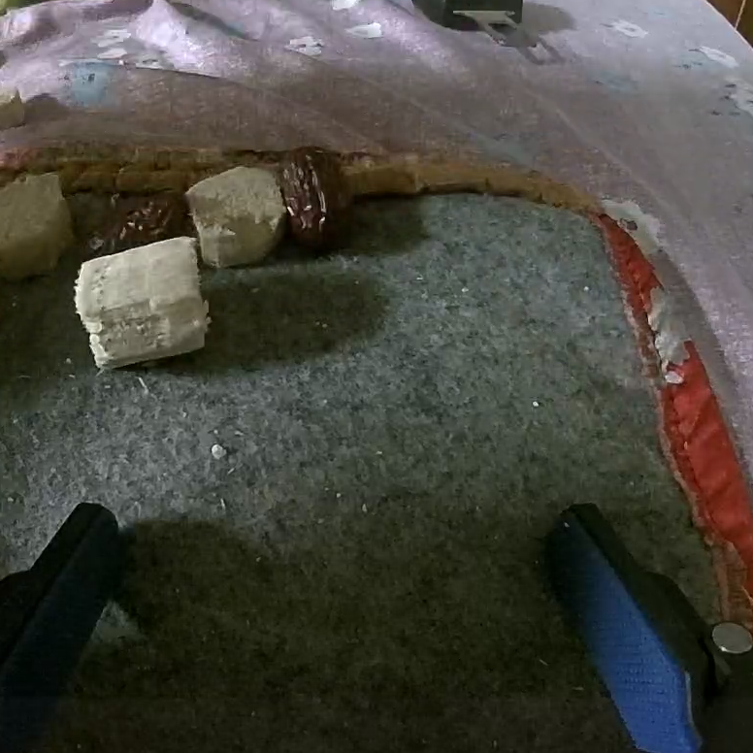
<question>If the pale block at [21, 223] is to end up where the dark brown date at [318, 197] is now, must it go right or left in the camera view?</question>
<answer>right</answer>
<question>So that the arms' paths don't cross, which object should the left-hand arm in the image handle, the pale block at [21, 223] or the dark brown date at [318, 197]?</question>
<answer>the pale block</answer>
